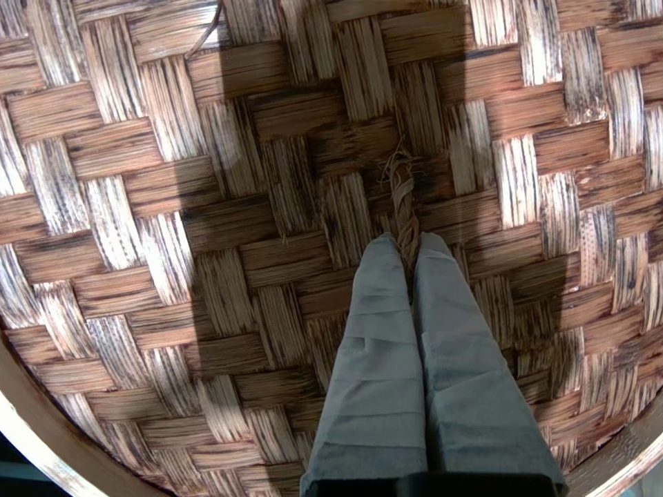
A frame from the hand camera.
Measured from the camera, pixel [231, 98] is 4.9 inches away.
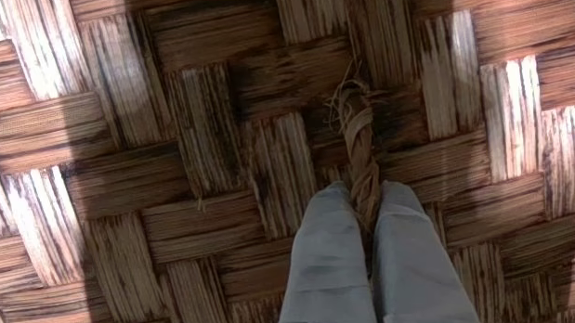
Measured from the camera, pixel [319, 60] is 5.1 inches away.
